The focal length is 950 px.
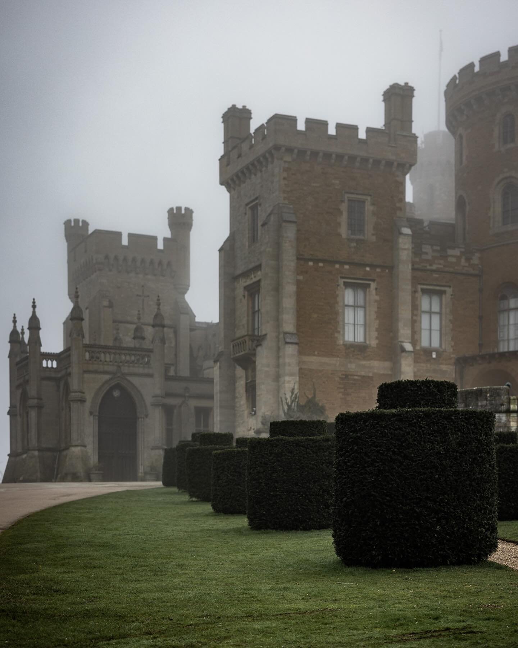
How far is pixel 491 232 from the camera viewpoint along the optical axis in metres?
45.1

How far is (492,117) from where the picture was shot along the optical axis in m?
45.1

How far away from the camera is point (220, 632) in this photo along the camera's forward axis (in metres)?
7.15

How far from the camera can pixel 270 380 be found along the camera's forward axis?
133 ft

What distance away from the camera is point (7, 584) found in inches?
359

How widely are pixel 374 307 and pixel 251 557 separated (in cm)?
3199

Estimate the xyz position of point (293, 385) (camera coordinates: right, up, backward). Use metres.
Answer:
(1.45, -2.58, -39.91)

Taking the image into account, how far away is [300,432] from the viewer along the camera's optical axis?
16.0 metres

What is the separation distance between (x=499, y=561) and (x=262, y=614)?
3.85m

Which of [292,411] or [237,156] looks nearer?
[292,411]

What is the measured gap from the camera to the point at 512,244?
1742 inches

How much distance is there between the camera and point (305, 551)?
39.7 feet

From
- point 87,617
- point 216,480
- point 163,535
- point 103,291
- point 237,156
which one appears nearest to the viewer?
point 87,617

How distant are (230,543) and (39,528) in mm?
3513

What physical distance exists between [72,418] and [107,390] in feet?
8.46

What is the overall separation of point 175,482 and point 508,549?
22.9 m

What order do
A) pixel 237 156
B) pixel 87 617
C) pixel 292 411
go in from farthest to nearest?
1. pixel 237 156
2. pixel 292 411
3. pixel 87 617

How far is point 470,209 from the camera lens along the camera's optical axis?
46188 mm

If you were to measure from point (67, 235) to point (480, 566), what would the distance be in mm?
67344

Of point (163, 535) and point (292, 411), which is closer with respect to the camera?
point (163, 535)

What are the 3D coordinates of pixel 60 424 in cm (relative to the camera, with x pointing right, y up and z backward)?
(-1035, -523, -4950)

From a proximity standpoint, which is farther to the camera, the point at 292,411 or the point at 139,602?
the point at 292,411

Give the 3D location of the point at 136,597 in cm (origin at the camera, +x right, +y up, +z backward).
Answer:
(-111, -247, -859)
